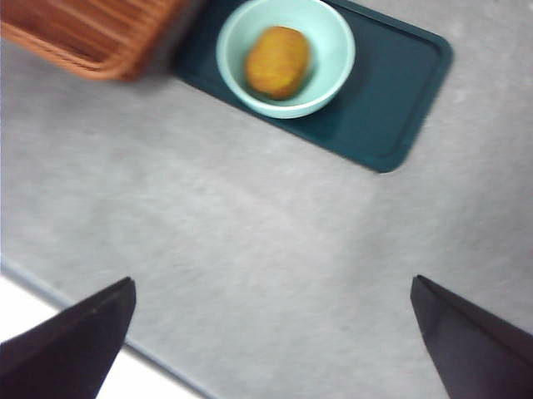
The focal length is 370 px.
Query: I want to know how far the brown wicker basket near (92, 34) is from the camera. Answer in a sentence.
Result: The estimated depth of the brown wicker basket near (92, 34) from the camera is 419mm.
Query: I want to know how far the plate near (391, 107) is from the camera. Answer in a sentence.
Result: The estimated depth of the plate near (391, 107) from the camera is 382mm.
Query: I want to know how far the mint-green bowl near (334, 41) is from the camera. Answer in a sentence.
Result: The estimated depth of the mint-green bowl near (334, 41) from the camera is 361mm.
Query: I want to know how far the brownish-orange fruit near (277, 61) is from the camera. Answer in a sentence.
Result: The estimated depth of the brownish-orange fruit near (277, 61) from the camera is 353mm.
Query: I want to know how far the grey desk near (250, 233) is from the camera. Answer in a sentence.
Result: The estimated depth of the grey desk near (250, 233) from the camera is 363mm.
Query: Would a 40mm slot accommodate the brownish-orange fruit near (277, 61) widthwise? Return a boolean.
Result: false
